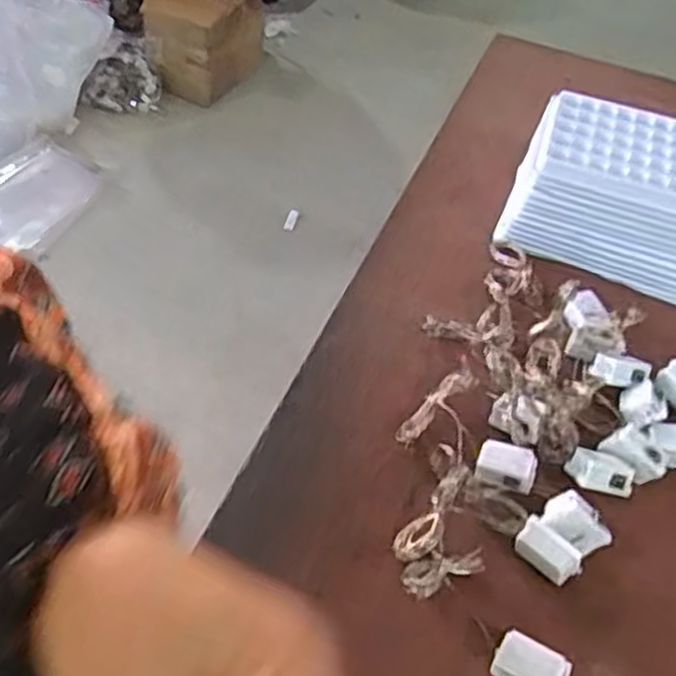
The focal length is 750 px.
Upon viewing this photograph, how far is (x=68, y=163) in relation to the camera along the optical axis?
1.613 meters

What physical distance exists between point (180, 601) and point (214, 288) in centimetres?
129.6

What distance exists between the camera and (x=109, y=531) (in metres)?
0.221

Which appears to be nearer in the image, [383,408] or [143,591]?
[143,591]

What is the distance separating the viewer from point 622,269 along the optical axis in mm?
497

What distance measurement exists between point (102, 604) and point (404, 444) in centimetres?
21.7

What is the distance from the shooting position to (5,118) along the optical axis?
5.038 ft

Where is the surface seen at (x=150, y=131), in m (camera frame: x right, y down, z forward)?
(-0.458, -0.504, 1.766)

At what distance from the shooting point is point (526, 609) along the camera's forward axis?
0.357 meters

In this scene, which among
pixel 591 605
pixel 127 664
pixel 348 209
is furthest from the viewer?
pixel 348 209

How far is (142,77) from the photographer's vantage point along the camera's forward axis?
70.13 inches

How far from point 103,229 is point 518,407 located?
1.275m

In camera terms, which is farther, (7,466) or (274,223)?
(274,223)

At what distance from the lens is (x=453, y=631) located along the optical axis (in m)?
0.344

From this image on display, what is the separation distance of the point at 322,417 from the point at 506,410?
0.317 feet

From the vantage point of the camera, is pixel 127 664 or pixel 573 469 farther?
pixel 573 469

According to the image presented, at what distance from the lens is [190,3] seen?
1.629 m

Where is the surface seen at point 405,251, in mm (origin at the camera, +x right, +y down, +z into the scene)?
(42, -59, 507)

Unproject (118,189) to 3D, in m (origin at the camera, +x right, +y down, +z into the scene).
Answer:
(-0.486, -0.329, 1.597)

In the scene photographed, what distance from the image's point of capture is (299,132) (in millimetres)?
1858

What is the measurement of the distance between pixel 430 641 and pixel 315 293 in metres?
1.157

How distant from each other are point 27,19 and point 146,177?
0.403 m

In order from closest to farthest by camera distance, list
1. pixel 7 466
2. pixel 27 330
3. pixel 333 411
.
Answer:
1. pixel 7 466
2. pixel 27 330
3. pixel 333 411
